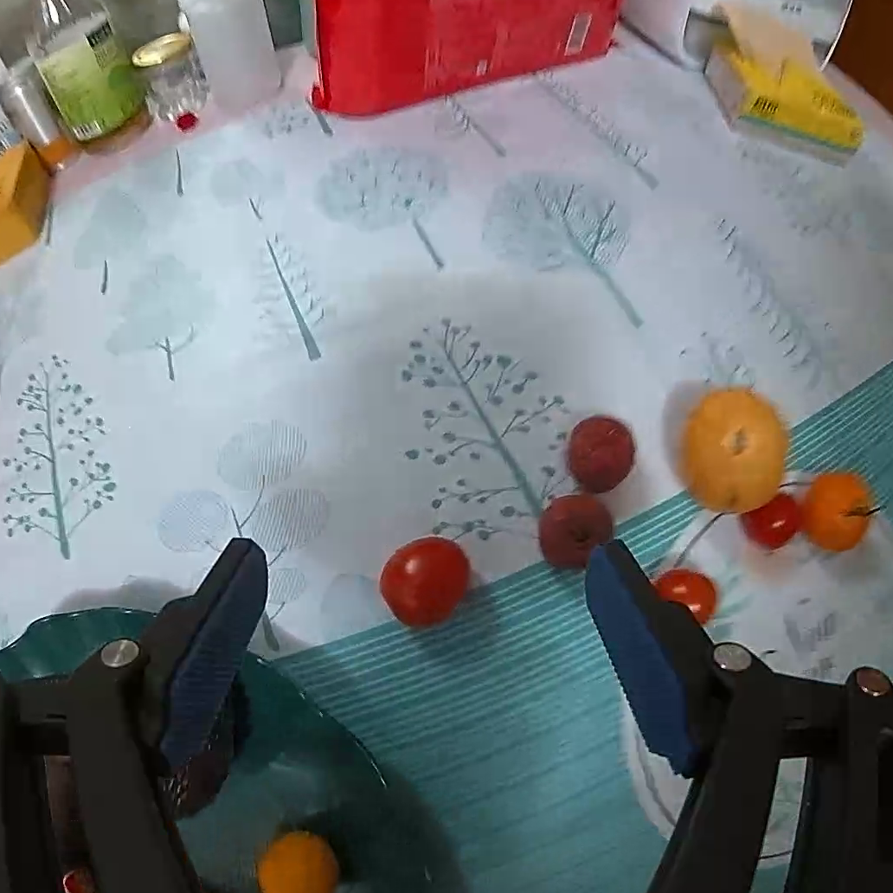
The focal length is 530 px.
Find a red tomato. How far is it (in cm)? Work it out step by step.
Pixel: (426, 580)
Edges: (389, 607), (465, 553)
Apparent span = sqrt((465 - 389)^2 + (607 - 553)^2) = 93 px
Real span: about 3.5 cm
Depth = focal length * real span / apparent span = 530 * 3.5 / 93 = 19.9 cm
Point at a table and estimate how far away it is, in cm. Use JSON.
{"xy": [337, 310], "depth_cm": 27.5}
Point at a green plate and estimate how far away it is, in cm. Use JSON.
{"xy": [337, 760], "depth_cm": 16.5}
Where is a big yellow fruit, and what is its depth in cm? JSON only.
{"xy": [735, 448], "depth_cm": 18.6}
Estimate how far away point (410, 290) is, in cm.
27.9
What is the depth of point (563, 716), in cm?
18.6
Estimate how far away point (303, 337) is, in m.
0.268
